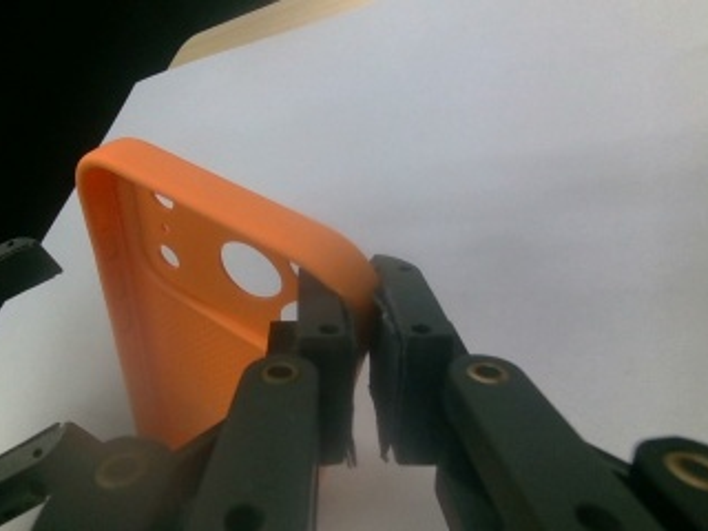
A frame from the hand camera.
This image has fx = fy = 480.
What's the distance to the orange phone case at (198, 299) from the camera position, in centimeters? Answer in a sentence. Relative to the camera, the orange phone case at (198, 299) sits at a depth of 11.9 cm.
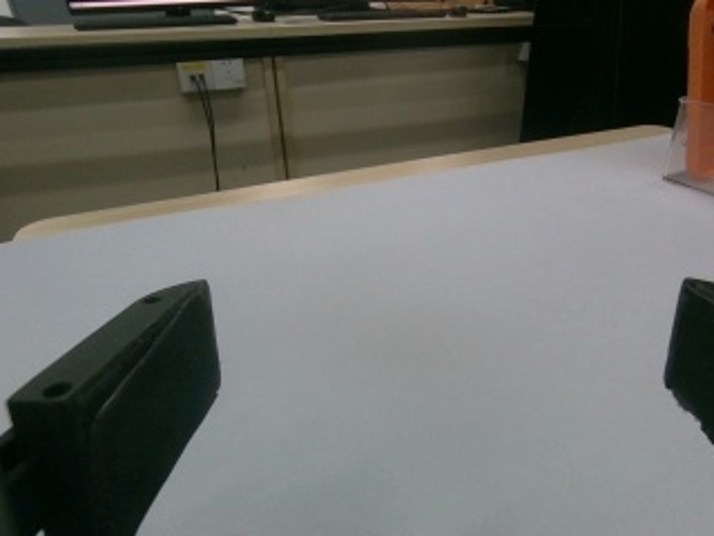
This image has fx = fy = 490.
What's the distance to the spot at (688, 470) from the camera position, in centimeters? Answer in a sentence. Relative to the camera, the spot at (688, 470) sits at a depth of 17.6 cm.
